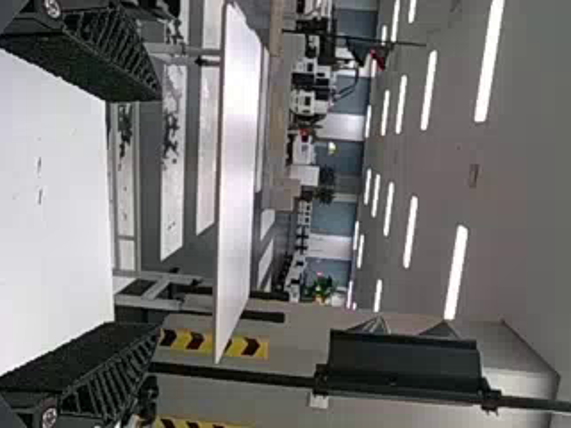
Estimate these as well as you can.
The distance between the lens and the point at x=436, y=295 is 196.2 in.
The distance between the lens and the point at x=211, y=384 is 104.8 in.
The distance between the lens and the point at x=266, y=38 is 233.9 in.
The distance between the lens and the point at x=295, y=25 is 260.9 in.
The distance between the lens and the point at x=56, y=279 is 19.5 in.
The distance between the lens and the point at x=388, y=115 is 395.0 in.
